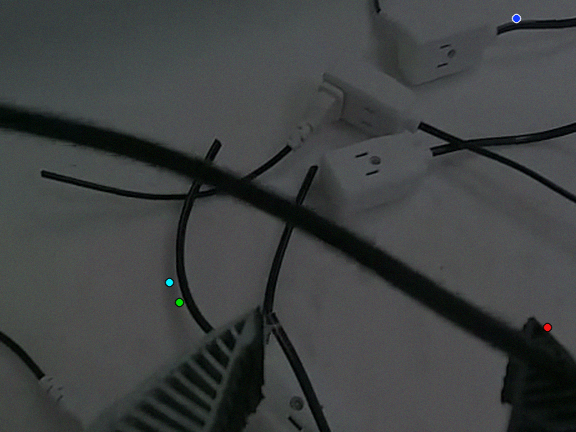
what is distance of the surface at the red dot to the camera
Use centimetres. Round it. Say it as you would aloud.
Twenty-five centimetres.
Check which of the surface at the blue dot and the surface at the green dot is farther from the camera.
The surface at the blue dot.
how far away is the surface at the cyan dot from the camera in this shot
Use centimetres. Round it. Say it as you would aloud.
Twenty-seven centimetres.
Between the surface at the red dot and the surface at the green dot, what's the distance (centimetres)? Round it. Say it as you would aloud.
Seventeen centimetres.
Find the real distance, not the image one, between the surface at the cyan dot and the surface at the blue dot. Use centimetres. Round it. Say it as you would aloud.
Twenty-eight centimetres.
